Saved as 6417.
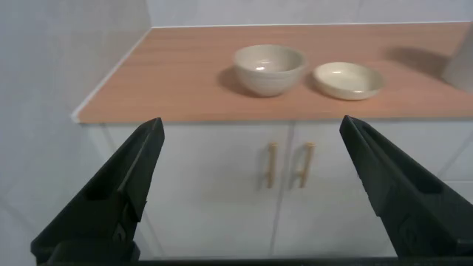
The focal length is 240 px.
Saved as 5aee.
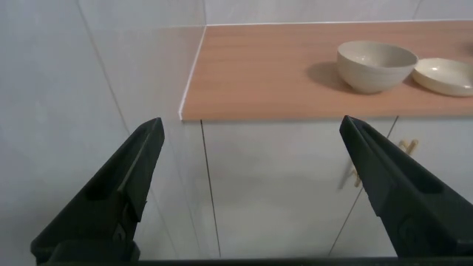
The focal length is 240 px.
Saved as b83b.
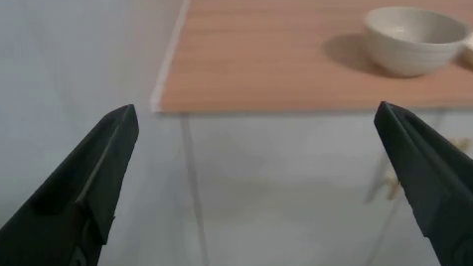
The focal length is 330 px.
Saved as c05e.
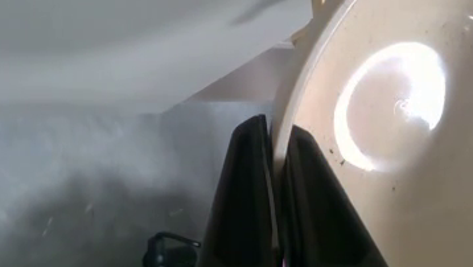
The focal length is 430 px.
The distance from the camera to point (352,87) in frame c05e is 15.8 centimetres.
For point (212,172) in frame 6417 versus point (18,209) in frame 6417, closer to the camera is point (18,209) in frame 6417.
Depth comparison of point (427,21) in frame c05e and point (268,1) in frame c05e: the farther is point (268,1) in frame c05e.
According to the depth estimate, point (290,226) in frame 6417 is 75.6 centimetres from the camera.
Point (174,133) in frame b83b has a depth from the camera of 48.4 centimetres.
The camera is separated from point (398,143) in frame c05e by 17.2 centimetres.
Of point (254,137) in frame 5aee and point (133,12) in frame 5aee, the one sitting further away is point (254,137) in frame 5aee.
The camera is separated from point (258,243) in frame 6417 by 84.6 centimetres.
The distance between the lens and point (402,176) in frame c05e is 17.4 centimetres.
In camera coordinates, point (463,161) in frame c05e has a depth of 17.3 centimetres.
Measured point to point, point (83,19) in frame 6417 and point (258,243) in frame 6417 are 80.8 centimetres apart.
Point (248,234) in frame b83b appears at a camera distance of 68.2 centimetres.
